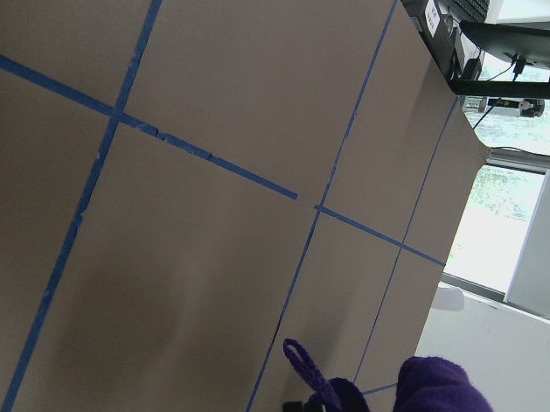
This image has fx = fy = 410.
the spot at pixel (407, 121) distance to camera	87.2 cm.
line length the spot at pixel (344, 177) to the spot at pixel (417, 256)	49.8 cm.
the spot at pixel (417, 256) vs the spot at pixel (324, 39) nearer	The spot at pixel (324, 39).
the spot at pixel (398, 355) → the spot at pixel (324, 39) length	95.2 cm.
the spot at pixel (456, 64) camera depth	114.2 cm.
the spot at pixel (344, 177) distance to camera	73.6 cm.
the spot at pixel (251, 125) camera distance	53.6 cm.
